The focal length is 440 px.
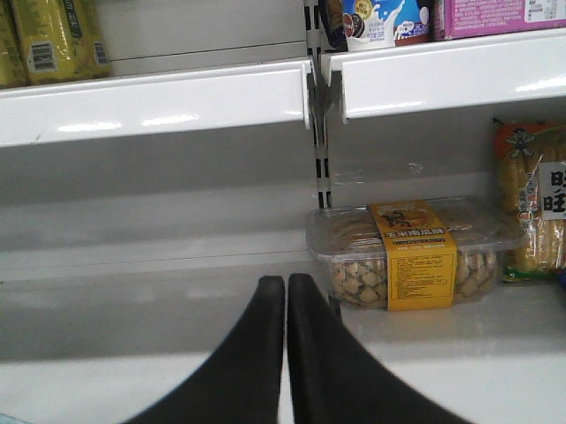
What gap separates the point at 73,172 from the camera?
643 mm

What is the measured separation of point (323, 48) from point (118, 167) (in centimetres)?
33.3

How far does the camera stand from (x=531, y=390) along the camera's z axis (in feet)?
1.25

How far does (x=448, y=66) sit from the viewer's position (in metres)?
0.21

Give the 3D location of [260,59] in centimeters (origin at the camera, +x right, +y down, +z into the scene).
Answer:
(-3.0, -18.1, 57.0)

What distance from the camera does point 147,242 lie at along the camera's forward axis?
672 millimetres

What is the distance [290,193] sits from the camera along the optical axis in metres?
0.63

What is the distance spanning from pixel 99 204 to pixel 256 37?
338 millimetres

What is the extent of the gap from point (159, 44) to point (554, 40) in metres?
0.49

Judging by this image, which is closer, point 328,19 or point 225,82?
point 225,82

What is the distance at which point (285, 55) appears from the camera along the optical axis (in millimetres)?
566

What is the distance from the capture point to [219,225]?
25.68 inches

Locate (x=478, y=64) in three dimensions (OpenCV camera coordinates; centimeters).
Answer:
(9.2, -6.4, 20.9)

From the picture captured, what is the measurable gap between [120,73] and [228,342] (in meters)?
0.57

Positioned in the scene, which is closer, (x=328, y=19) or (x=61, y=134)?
(x=61, y=134)

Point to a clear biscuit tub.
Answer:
[416,257]

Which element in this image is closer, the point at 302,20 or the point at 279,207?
the point at 302,20

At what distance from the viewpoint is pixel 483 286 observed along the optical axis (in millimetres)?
498
